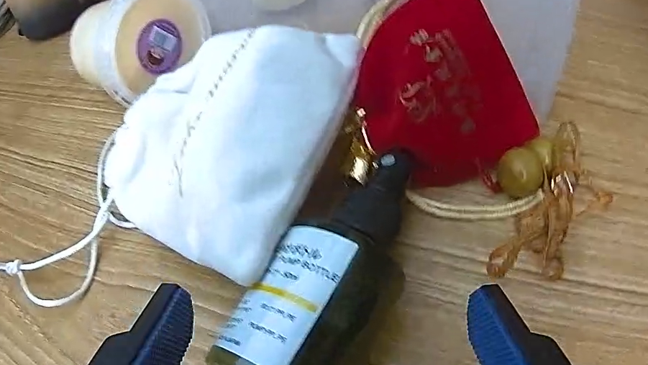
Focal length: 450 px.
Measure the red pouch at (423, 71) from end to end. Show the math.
Real size ≈ 7.3 cm
Endpoints: (393, 10), (476, 175)
Apparent size = √((476 - 393)² + (175 - 10)²) = 185 px
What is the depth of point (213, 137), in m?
0.138
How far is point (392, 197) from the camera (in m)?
0.145
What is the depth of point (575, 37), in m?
0.236
